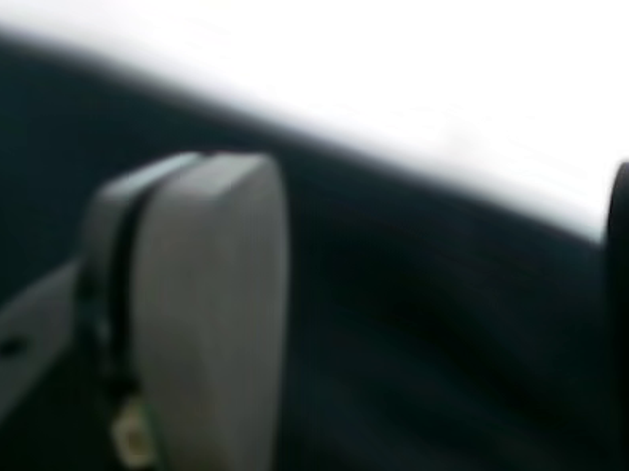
- Given the surface at (46,398) and the surface at (339,326), return the one farther from the camera.
1) the surface at (46,398)
2) the surface at (339,326)
- 2
- Given the surface at (40,24) and the surface at (328,306), return the one farther from the camera.
1) the surface at (328,306)
2) the surface at (40,24)
- 2
- What's the distance from my viewpoint to the surface at (368,120)?
1) 14.5 centimeters
2) 9.6 centimeters
3) 22.0 centimeters
4) 6.4 centimeters
- 3
- Find the depth of the surface at (470,93).
1) 10.5 centimeters
2) 21.3 centimeters
3) 43.4 centimeters
- 2
- what depth is the surface at (363,83) at
1) 40.5 centimeters
2) 22.1 centimeters
3) 12.1 centimeters
- 2
